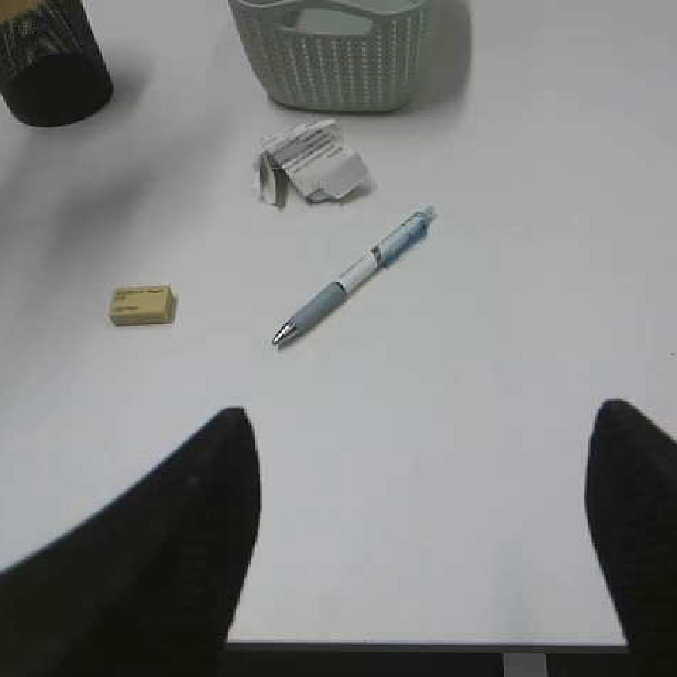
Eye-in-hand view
### Alignment to the basket at <323, 55>, two components please: lateral and vertical.
6.4 cm to the left / 3.7 cm up

### Side offset from my fingertips to the eraser at <136, 303>?
16.4 cm to the left

### Figure out the distance from the fingertips to the pale blue pen at <411, 232>.
~33.7 cm

### How far should the end effector advance along its axis to be level with the basket at <323, 55>?
~41.4 cm

